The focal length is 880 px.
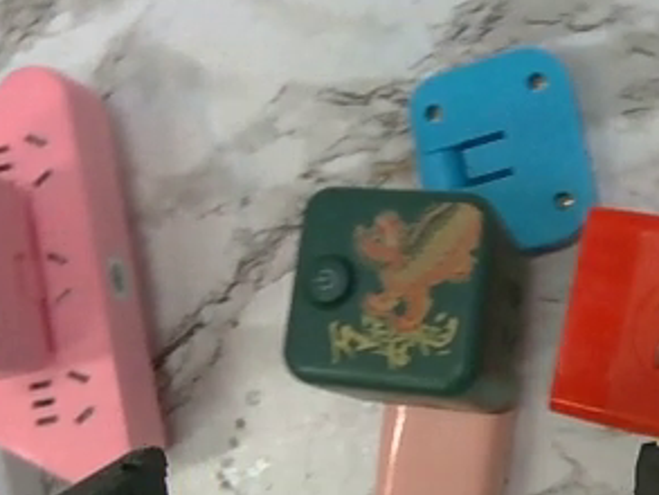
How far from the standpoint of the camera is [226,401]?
34.4 centimetres

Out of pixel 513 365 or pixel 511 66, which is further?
pixel 511 66

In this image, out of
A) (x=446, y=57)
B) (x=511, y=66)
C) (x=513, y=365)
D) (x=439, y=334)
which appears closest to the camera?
(x=439, y=334)

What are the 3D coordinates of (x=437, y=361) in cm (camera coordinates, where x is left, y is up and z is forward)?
(-2.8, -3.0, 22.8)

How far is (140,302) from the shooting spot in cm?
36.2

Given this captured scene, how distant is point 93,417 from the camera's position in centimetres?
31.2

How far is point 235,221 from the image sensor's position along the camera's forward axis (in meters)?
0.348

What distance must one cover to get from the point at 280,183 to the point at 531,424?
13.0 cm

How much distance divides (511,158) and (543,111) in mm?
18

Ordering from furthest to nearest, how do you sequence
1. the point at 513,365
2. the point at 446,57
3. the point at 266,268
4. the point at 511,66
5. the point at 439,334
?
the point at 266,268 > the point at 446,57 > the point at 511,66 > the point at 513,365 > the point at 439,334

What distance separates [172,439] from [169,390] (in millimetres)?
20

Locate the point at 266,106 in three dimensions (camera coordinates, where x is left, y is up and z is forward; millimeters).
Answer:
(23, 52, 345)

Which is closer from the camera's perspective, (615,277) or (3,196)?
(615,277)

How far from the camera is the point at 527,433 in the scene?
0.296 metres

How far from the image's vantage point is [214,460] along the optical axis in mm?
345

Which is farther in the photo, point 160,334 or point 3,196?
point 160,334

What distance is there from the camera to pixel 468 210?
23.5 cm

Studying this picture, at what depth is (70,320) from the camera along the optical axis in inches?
12.52

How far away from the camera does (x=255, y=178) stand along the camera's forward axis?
0.345m

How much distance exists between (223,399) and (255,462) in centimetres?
2.7

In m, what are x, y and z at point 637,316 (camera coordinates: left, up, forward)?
(-0.082, -0.018, 0.227)

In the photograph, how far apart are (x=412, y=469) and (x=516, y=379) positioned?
0.149ft

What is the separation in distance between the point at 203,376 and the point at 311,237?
0.120 meters
